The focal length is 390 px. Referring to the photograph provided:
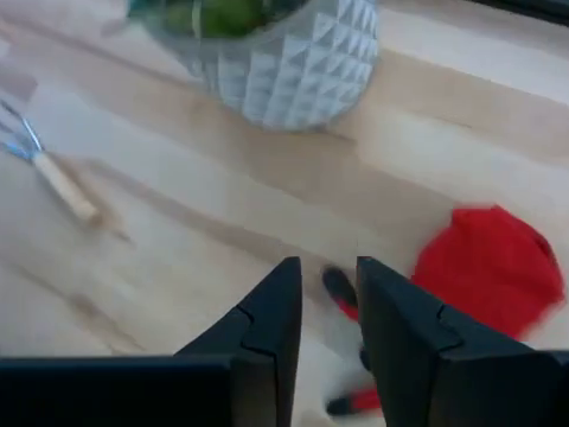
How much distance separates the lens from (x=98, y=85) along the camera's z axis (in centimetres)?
36.0

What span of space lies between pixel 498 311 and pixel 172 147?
10.53 inches

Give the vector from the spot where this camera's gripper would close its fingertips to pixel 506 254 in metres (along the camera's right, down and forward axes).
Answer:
(0.104, 0.004, 0.091)

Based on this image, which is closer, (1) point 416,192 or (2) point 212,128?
(1) point 416,192

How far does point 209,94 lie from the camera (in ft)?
1.070

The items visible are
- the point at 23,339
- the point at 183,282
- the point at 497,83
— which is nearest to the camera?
the point at 497,83

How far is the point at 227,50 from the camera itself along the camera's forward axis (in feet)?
0.598

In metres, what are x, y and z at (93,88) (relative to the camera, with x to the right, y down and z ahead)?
(-0.177, -0.116, 0.361)

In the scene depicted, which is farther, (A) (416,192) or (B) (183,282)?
(B) (183,282)

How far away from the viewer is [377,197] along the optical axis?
0.903 ft

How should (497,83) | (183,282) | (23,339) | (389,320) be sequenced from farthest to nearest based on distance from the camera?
(23,339) → (183,282) → (497,83) → (389,320)

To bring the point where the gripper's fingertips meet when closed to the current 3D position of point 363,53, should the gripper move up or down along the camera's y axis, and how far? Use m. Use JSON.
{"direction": "up", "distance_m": 0.118}

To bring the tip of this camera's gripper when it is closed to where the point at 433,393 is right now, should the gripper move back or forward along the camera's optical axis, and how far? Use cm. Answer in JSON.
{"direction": "back", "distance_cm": 4.8}

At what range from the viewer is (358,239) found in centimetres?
27.5

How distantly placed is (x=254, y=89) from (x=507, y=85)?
178 millimetres

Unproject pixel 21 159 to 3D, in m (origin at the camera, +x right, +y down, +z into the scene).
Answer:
(-0.250, -0.052, 0.374)

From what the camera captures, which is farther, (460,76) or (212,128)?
(212,128)

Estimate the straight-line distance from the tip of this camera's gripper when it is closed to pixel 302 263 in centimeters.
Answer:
17.6

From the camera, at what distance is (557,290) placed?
0.195m

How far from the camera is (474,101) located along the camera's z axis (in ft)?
0.868

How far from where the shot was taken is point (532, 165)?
249 millimetres

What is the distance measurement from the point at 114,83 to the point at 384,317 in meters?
0.355

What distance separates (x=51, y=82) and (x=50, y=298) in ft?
0.671

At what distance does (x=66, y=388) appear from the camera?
0.035m

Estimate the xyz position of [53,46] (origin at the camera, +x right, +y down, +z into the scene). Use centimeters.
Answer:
(-22.6, -16.4, 38.2)

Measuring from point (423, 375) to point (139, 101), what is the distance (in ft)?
1.128

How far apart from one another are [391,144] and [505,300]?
130 mm
